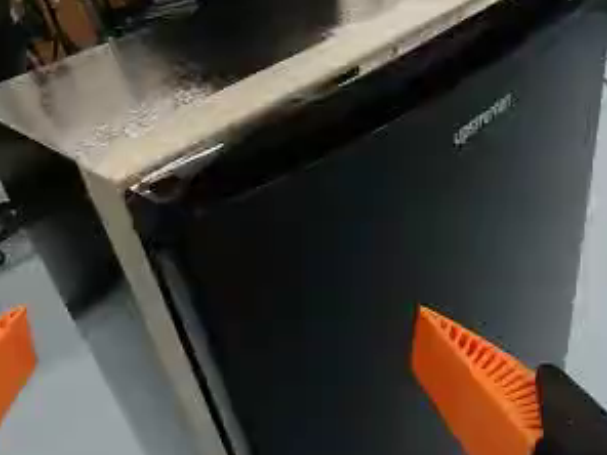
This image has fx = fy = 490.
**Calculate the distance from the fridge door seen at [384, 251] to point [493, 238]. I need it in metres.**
0.143 m

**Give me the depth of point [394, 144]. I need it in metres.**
0.280 m

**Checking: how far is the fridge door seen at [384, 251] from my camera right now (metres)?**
0.304 m

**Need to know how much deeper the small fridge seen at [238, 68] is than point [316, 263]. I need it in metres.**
0.056 m

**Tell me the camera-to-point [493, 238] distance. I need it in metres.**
0.408 m

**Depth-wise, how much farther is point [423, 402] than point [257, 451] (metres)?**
0.123 m

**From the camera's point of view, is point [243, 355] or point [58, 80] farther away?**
point [58, 80]

